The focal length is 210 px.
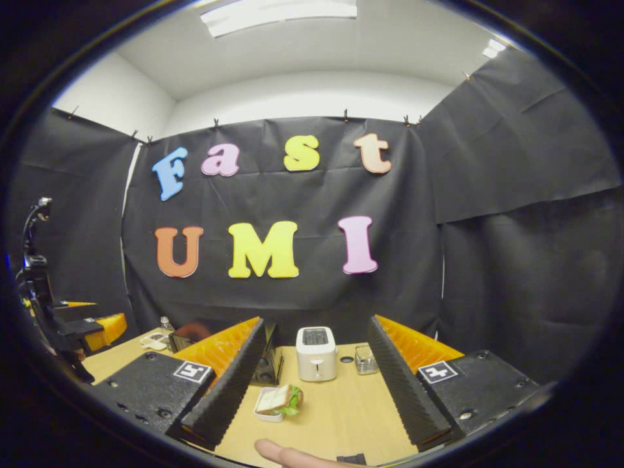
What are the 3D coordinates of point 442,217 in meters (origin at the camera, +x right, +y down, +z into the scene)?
(0.690, -0.104, 0.954)

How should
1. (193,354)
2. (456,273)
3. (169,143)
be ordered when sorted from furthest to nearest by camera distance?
(169,143), (456,273), (193,354)

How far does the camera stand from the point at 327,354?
538mm

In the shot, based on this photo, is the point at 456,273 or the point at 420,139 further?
the point at 420,139

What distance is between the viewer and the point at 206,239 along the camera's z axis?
1.004 meters

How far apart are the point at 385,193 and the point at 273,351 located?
3.143 ft

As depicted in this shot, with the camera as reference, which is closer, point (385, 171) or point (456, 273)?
point (456, 273)

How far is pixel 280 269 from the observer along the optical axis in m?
0.997

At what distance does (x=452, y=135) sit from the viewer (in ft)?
2.508

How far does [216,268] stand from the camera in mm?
985

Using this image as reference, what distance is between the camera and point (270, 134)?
3.675ft

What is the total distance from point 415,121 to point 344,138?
1.980 feet

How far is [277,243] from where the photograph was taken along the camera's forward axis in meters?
1.020

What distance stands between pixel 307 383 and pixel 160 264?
99.5 centimetres

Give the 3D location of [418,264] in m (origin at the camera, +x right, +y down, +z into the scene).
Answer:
(0.555, 0.175, 0.978)

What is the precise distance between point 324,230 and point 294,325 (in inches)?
22.08

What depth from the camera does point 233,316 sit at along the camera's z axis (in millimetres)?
944

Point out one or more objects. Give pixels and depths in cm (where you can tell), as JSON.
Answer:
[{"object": "oven", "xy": [189, 334], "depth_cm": 53.8}, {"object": "small white tray", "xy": [271, 418]}]
